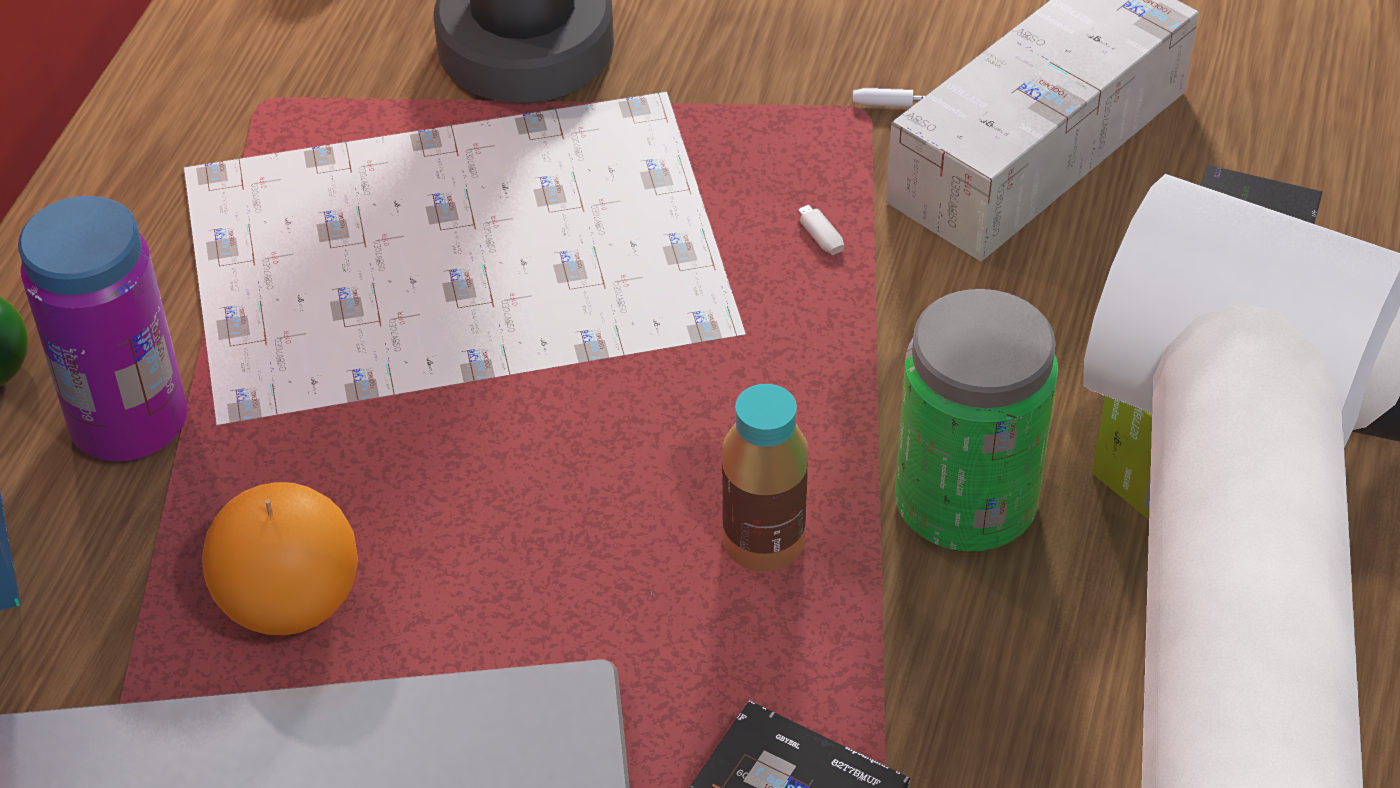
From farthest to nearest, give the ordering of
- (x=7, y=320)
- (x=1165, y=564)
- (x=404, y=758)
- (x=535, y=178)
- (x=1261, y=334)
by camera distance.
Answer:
1. (x=535, y=178)
2. (x=7, y=320)
3. (x=404, y=758)
4. (x=1261, y=334)
5. (x=1165, y=564)

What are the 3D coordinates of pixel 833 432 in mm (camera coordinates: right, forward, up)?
(73, 1340, -21)

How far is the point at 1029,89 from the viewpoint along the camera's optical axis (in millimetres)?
1429

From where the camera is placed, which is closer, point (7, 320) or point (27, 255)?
point (27, 255)

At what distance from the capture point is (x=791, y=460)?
4.012ft

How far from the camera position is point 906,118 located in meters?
1.41

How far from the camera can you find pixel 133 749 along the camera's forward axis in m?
1.19

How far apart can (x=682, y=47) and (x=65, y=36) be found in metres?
0.54

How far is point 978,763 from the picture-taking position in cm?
120.1

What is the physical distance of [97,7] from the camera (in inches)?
73.90

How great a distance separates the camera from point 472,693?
1214 mm

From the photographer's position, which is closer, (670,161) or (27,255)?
(27,255)

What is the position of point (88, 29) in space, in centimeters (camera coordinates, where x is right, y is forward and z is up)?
(-46.4, 187.0, 27.6)

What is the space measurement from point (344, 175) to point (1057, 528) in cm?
48.4

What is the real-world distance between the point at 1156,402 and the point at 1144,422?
339mm

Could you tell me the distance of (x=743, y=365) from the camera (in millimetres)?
1373

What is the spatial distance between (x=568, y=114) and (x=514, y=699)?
1.444 feet
